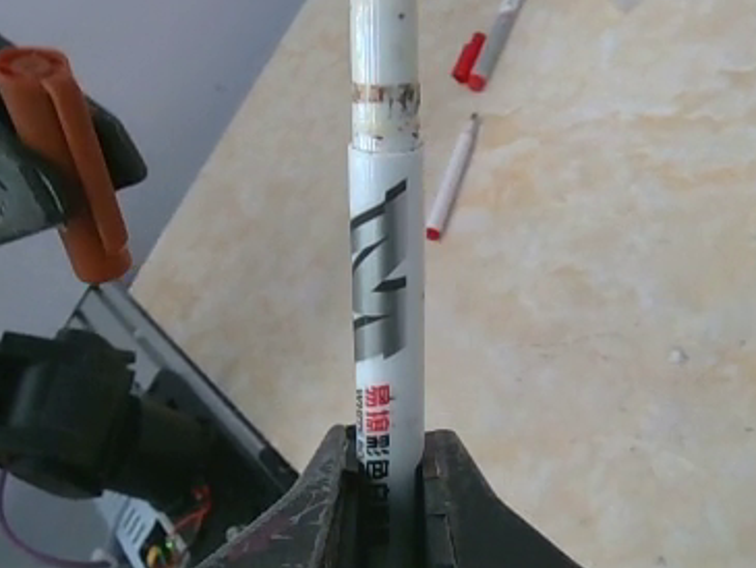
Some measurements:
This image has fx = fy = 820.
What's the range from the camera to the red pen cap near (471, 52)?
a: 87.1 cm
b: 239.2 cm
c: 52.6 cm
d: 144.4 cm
c

